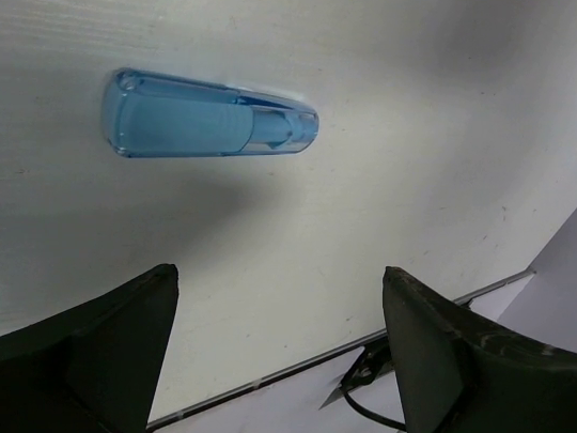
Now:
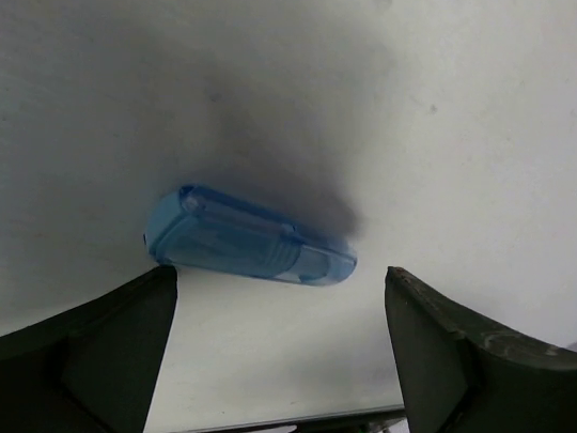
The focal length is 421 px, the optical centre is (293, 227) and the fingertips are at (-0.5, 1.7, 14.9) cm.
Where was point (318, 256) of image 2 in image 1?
[275, 115]
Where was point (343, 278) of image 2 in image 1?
[311, 136]
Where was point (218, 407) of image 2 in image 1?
[278, 341]
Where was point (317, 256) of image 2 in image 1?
[274, 116]
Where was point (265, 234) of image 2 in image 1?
[210, 102]
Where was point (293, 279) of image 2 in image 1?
[263, 149]
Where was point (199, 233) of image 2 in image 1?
[146, 112]
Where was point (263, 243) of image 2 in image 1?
[212, 112]
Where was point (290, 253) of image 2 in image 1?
[244, 119]
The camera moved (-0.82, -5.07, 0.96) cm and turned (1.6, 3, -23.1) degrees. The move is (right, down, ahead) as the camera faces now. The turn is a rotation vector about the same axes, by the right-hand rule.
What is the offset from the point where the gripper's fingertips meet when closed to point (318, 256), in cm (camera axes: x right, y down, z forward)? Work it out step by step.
In image 1: (275, 115)
Lens distortion: small
Corrected for the turn = (275, 115) rotated by (-1.6, -3, 23.1) degrees = (297, 125)
Disparity in y = 125 - 256 = -131 px
Pixels from centre = 125 - 227 = -102 px
Depth = (focal length · move down - pixels from centre · move ahead) / disparity = (421 · (-5.07) - (-102) · 0.96) / (-131) = (-2134.47 - (-97.92)) / (-131) = -2036.55 / (-131) = 15.5 cm
Right of the camera = (x - centre x) · depth / focal length = (318 - 293) · 15.5 / 421 = 0.9 cm
Down from the camera = (y - centre y) · depth / focal length = (256 - 227) · 15.5 / 421 = 1.1 cm
Offset = (right, down, depth) - fingertips = (0.9, 1.1, 15.5) - (-0.5, 1.7, 14.9) = (1.4, -0.6, 0.6) cm
Would the fingertips close on that exact spot? maybe
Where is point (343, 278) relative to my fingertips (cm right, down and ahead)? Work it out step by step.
In image 1: (311, 136)
Lens distortion: small
Corrected for the turn = (311, 136) rotated by (-1.6, -3, 23.1) degrees = (321, 158)
Disparity in y = 158 - 278 = -120 px
Pixels from centre = 158 - 227 = -69 px
Depth = (focal length · move down - pixels from centre · move ahead) / disparity = (421 · (-5.07) - (-69) · 0.96) / (-120) = (-2134.47 - (-66.24)) / (-120) = -2068.23 / (-120) = 17.2 cm
Right of the camera = (x - centre x) · depth / focal length = (343 - 293) · 17.2 / 421 = 2.0 cm
Down from the camera = (y - centre y) · depth / focal length = (278 - 227) · 17.2 / 421 = 2.1 cm
Offset = (right, down, depth) - fingertips = (2.0, 2.1, 17.2) - (-0.5, 1.7, 14.9) = (2.5, 0.4, 2.3) cm
Would the fingertips close on that exact spot? no
